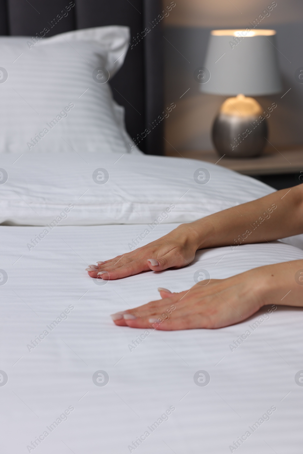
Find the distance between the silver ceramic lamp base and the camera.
about 2.04m
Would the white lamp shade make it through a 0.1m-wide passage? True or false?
false
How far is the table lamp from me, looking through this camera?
about 1.99m
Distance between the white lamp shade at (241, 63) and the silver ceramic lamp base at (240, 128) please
about 0.19m
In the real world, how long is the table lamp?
about 0.38m
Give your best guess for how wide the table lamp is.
about 0.24m
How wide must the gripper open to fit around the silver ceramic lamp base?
about 0.17m
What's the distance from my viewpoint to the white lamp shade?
about 1.98m
